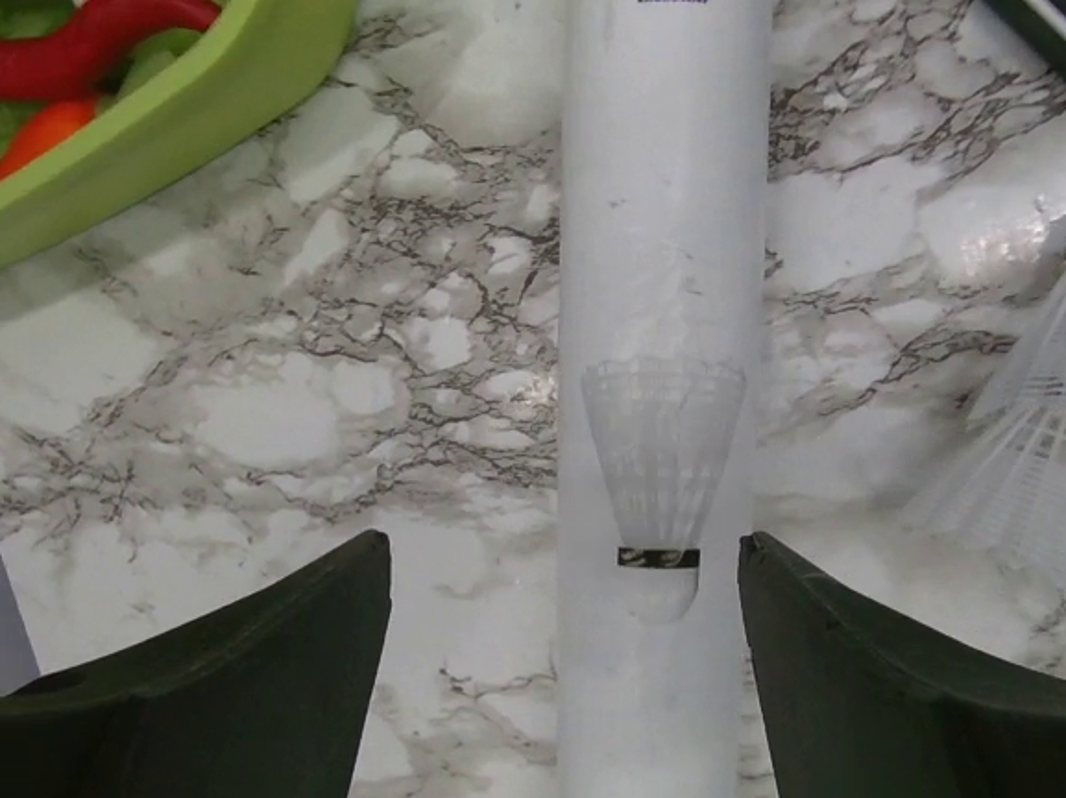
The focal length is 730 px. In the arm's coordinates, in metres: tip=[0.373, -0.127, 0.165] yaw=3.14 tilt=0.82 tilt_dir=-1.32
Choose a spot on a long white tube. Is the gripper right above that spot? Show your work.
Long white tube: at (667, 74)
Going straight down, the gripper lands at: (639, 493)
Gap right in the picture: about 0.010 m
Gap up in the picture: about 0.120 m
Picture right, in the arm's axes = (cos(yaw), sin(yaw)) = (cos(3.14), sin(3.14)) = (-1.000, 0.002)
Picture up, in the arm's axes = (-sin(yaw), cos(yaw)) = (-0.002, -1.000)
Move = gap right * picture right + gap up * picture up = 0.010 * (-1.000, 0.002) + 0.120 * (-0.002, -1.000) = (-0.010, -0.120) m
Goal = tip + move = (0.373, -0.127) + (-0.010, -0.120) = (0.363, -0.247) m
Distance to move = sqrt((-0.010)^2 + (-0.120)^2) = 0.120 m
Lined up (within 0.02 m)? 0.120 >= 0.02, so no
